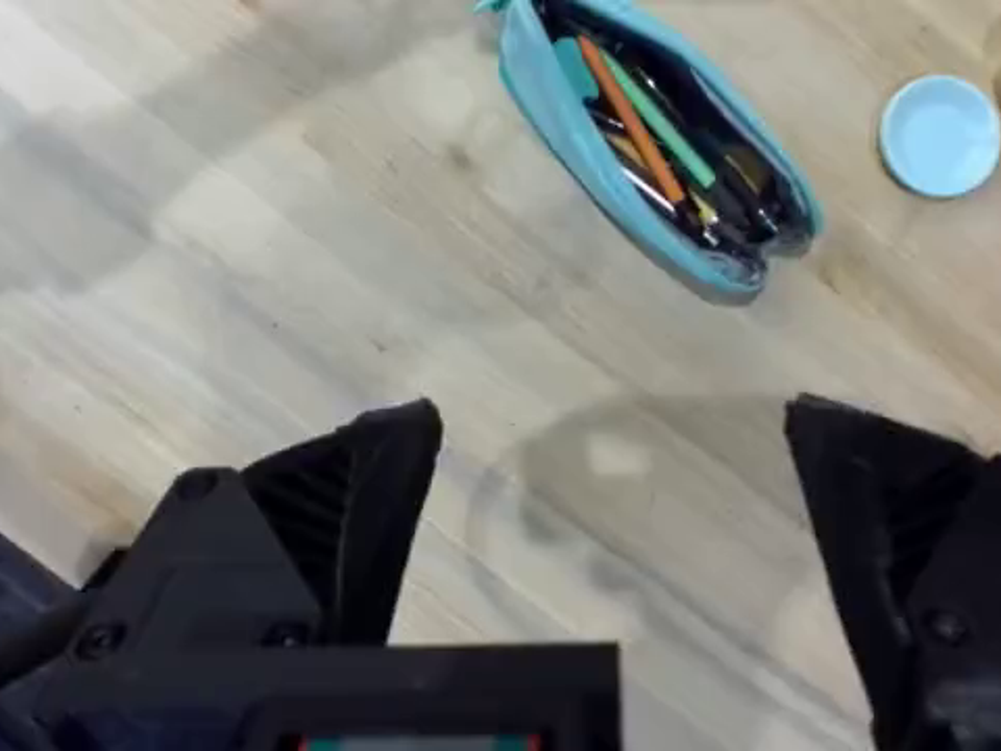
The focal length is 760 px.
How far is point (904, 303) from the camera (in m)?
0.507
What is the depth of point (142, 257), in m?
0.487
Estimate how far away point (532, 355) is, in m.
0.498
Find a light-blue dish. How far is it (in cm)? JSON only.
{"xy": [939, 122], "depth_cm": 50.0}
